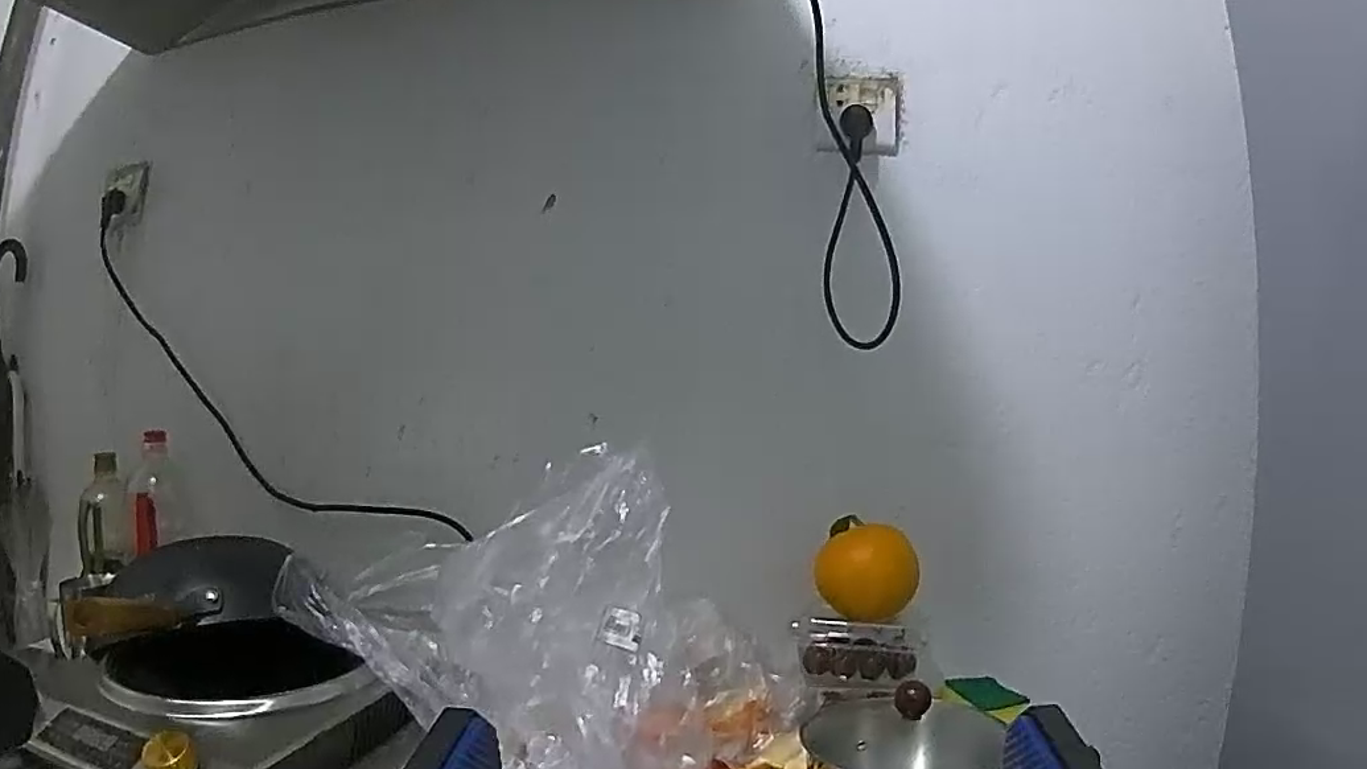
If every pixel's y is replaced by the image height minus y, which side of the stove near [267, 749] does the orange near [868, 576] land on, right or left? right
If I put my fingers on the right side of the orange near [868, 576], from the camera's view, are they between the orange near [868, 576] and the stove near [267, 749]? no
A curtain is raised over the photo from its bottom edge. Which of the stove near [267, 749] or the orange near [868, 576] gets covered first? the stove
A rope from the camera is just long enough to reach the stove near [267, 749]. Would it reach the orange near [868, 576] too? no
With depth measured from the camera, does `depth(the orange near [868, 576]) > depth(the stove near [267, 749])` hold? yes
